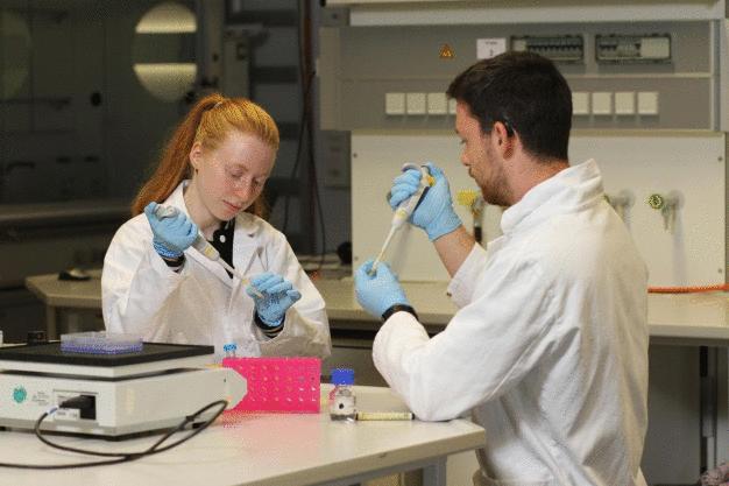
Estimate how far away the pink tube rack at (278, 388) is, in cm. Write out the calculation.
Opposite edges: (222, 365), (321, 365)
Actual size ≈ 17.8 cm
Apparent size = 321 - 222 = 99 px
Focal length ≈ 2100 px
Distance from the camera = focal length × actual size / apparent size = 2100 × 17.8 / 99 = 377.6 cm
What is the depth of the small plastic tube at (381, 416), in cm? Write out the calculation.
Opposite edges: (355, 416), (413, 416)
Actual size ≈ 10.1 cm
Apparent size = 413 - 355 = 58 px
Distance from the camera = focal length × actual size / apparent size = 2100 × 10.1 / 58 = 365.7 cm
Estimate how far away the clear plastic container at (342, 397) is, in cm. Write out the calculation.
Opposite edges: (341, 367), (343, 420)
Actual size ≈ 9.3 cm
Apparent size = √((343 - 341)² + (420 - 367)²) = 53 px
Distance from the camera = focal length × actual size / apparent size = 2100 × 9.3 / 53 = 368.5 cm
